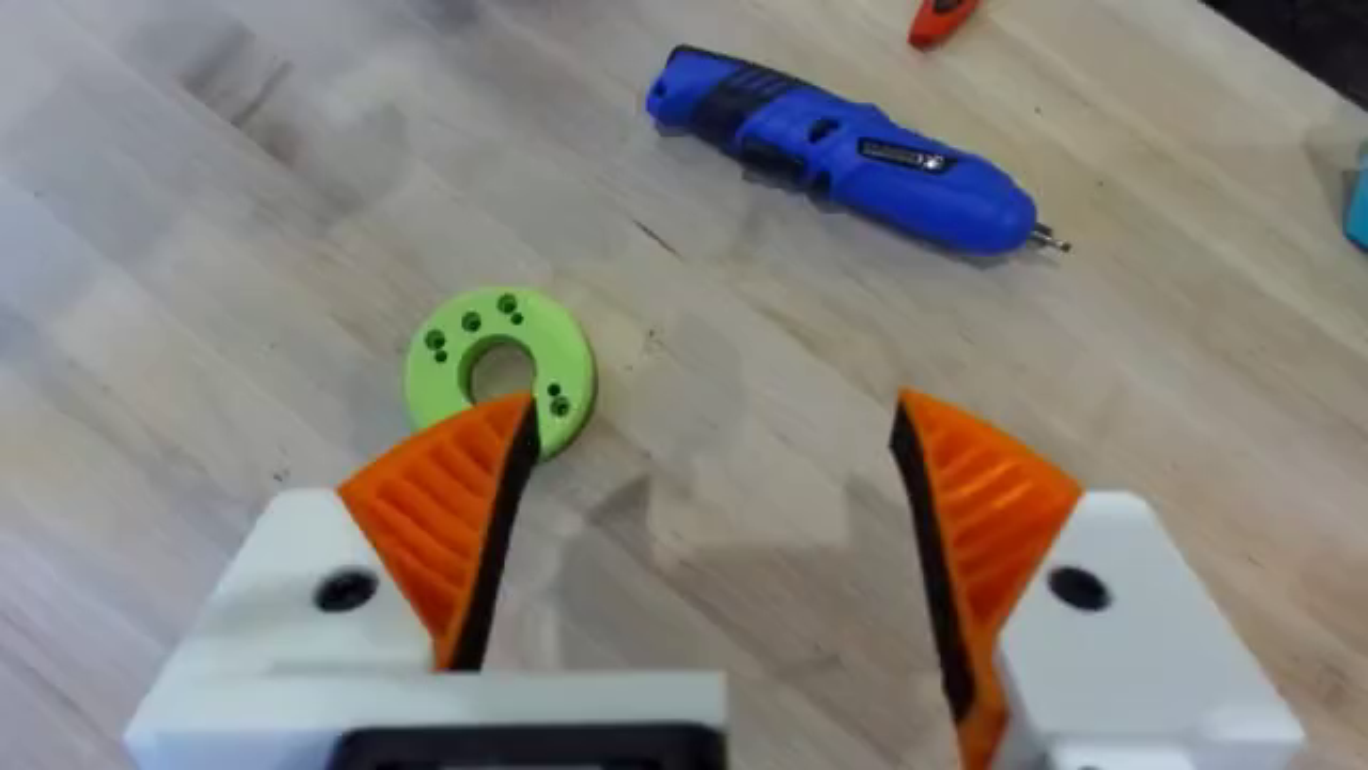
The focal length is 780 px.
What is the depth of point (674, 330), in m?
0.39
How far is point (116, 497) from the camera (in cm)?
36.3
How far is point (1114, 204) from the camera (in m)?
0.41
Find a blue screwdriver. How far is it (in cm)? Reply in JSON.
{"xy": [843, 148], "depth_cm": 37.0}
